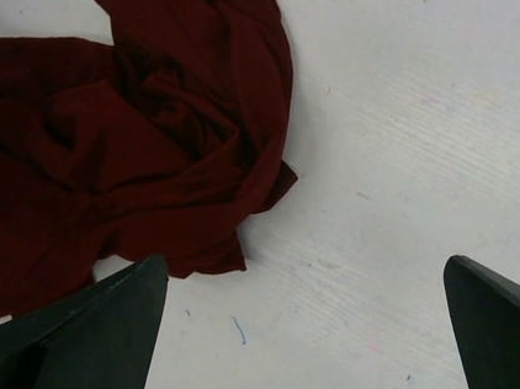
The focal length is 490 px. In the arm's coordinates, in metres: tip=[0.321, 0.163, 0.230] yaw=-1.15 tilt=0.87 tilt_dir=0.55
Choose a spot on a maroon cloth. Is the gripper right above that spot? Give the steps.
Maroon cloth: pixel (136, 148)
Going straight down, the gripper lands at: (353, 226)
Offset right in the picture ≈ -0.131 m
Offset up in the picture ≈ 0.052 m
Picture right, in the arm's axes = (cos(yaw), sin(yaw)) = (cos(-1.15), sin(-1.15)) = (0.408, -0.913)
Picture up, in the arm's axes = (-sin(yaw), cos(yaw)) = (0.913, 0.408)
Move = offset right × picture right + offset up × picture up = -0.131 × (0.408, -0.913) + 0.052 × (0.913, 0.408) = (-0.006, 0.141) m
Target = tip + move = (0.321, 0.163) + (-0.006, 0.141) = (0.315, 0.304) m
Length of the move = √((-0.006)² + 0.141²) = 0.141 m
Lined up (within 0.02 m)? 0.141 ≥ 0.02, so no
